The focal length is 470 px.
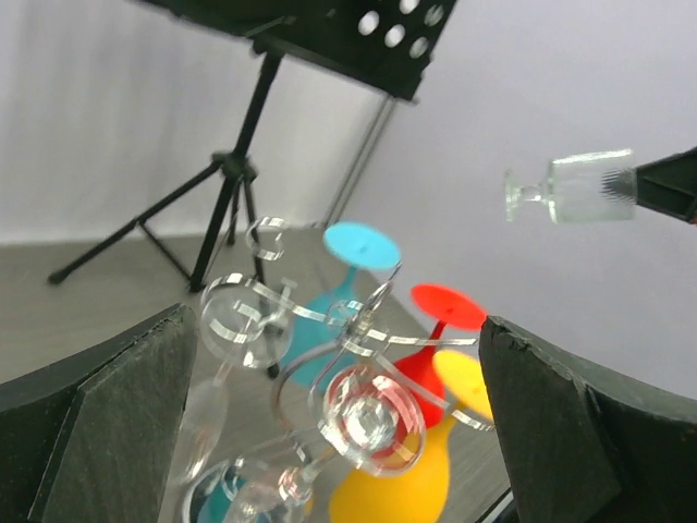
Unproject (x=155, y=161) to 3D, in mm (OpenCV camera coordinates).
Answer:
(-338, -175, 822)

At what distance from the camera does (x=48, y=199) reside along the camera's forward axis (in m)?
0.743

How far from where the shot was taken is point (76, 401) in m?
0.080

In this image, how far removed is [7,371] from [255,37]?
1.619 ft

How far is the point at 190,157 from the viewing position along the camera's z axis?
861mm

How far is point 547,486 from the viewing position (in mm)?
99

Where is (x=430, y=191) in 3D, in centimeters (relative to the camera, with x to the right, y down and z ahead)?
(18.4, -15.7, 105.0)

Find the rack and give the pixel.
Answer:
(367, 327)

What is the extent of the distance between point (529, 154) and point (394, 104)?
34.4 cm

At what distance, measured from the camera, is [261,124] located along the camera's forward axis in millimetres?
919

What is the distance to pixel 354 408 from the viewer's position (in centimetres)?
27.3

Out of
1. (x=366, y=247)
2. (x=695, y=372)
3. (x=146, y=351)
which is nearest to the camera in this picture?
(x=146, y=351)

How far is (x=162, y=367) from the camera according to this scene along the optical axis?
119mm

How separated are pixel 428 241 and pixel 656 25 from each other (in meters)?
0.556

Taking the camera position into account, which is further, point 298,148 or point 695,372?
point 298,148

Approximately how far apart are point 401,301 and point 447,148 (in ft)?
1.169

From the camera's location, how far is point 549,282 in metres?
0.892

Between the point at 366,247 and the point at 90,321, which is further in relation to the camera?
the point at 90,321
